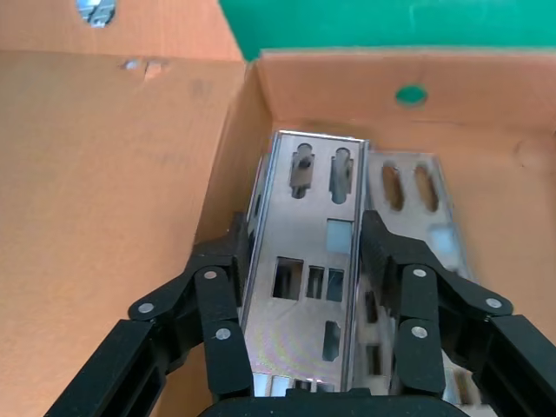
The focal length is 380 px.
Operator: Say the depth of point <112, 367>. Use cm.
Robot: 8.3 cm.
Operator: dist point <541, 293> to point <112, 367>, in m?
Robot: 0.185 m.
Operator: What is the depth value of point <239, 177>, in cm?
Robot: 20.0 cm.
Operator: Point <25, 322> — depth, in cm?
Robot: 14.3 cm.
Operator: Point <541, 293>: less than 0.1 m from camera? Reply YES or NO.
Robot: NO.
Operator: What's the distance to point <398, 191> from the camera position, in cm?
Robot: 21.0 cm.
